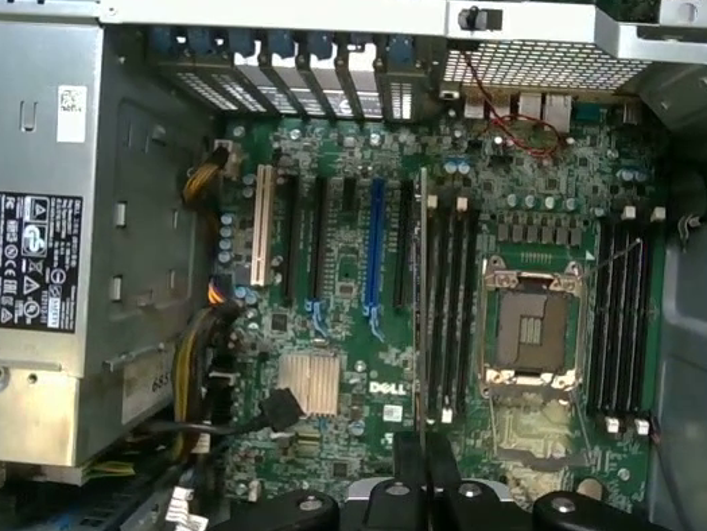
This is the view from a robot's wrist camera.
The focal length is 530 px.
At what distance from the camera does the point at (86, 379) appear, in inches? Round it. 10
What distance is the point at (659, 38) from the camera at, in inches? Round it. 9
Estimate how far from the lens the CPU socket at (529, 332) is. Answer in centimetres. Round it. 38
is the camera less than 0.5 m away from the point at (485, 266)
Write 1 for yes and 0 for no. 1
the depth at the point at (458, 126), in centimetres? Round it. 38
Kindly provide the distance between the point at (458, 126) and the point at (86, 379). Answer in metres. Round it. 0.28
